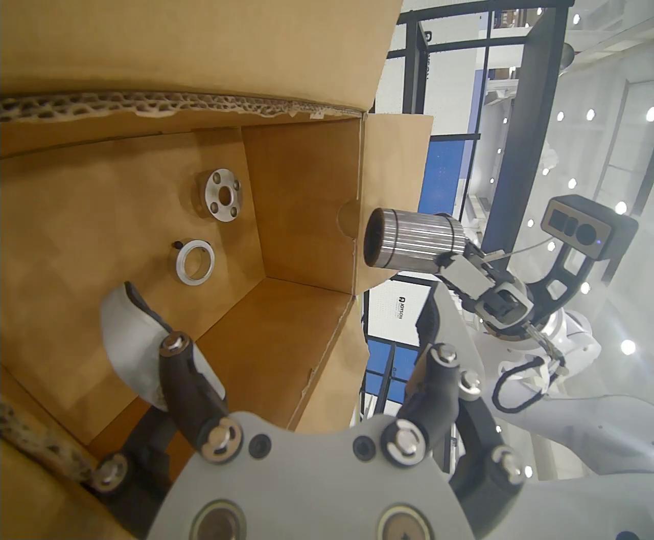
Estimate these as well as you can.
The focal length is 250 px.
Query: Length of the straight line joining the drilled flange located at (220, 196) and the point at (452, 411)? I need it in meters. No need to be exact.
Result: Close to 0.28 meters.
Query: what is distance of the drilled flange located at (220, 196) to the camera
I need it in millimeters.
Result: It's roughly 270 millimeters from the lens.
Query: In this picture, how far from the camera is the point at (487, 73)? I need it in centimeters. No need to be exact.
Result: I'd say 209 centimeters.
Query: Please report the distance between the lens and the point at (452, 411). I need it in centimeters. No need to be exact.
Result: Around 7 centimeters.
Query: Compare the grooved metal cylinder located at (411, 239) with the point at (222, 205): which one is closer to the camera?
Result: The grooved metal cylinder located at (411, 239) is closer to the camera.
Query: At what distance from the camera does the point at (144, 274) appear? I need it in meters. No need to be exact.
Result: 0.22 meters or so.
